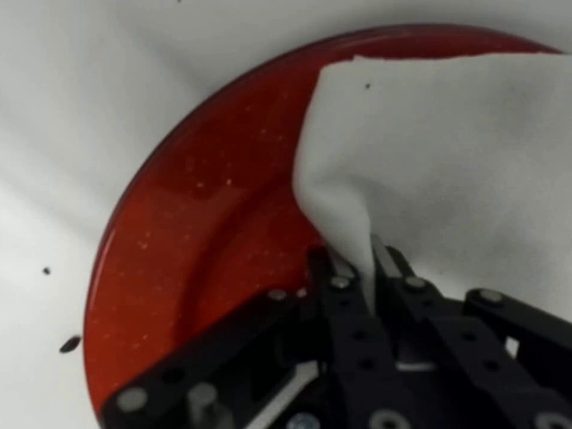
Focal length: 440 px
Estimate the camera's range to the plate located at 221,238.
170 millimeters
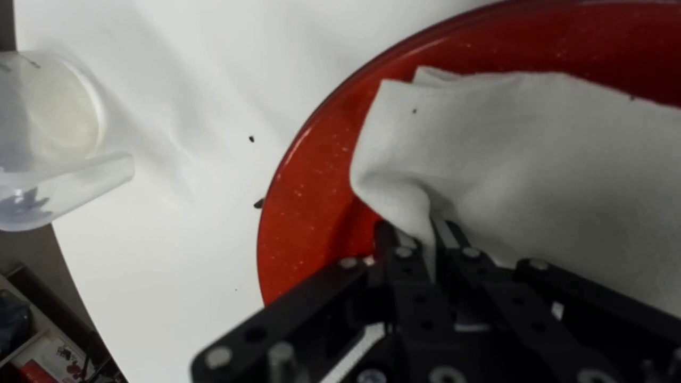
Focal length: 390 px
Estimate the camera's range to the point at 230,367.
83 millimeters
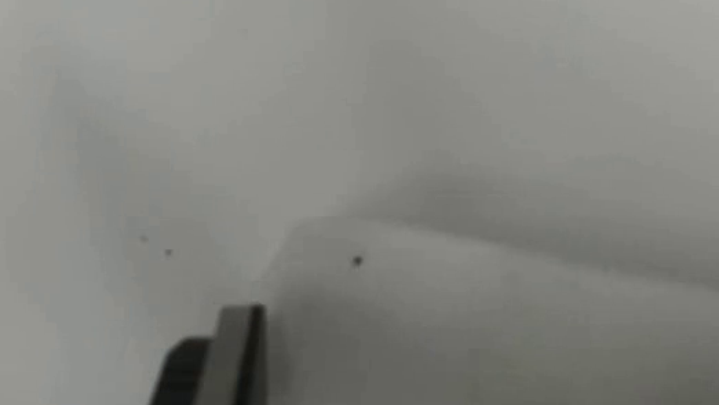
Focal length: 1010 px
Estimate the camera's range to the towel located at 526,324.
182 millimeters
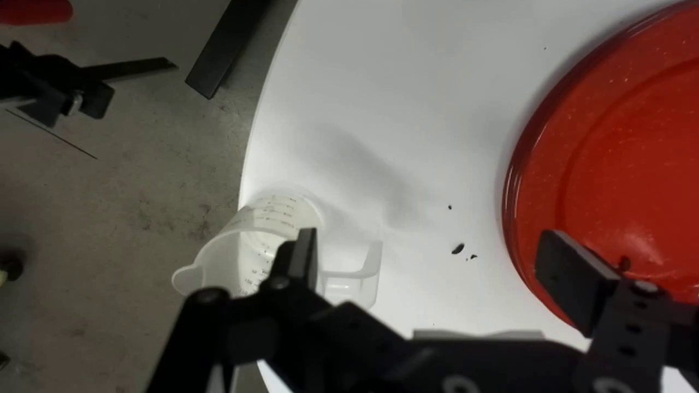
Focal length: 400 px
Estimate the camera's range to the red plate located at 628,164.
288 millimeters
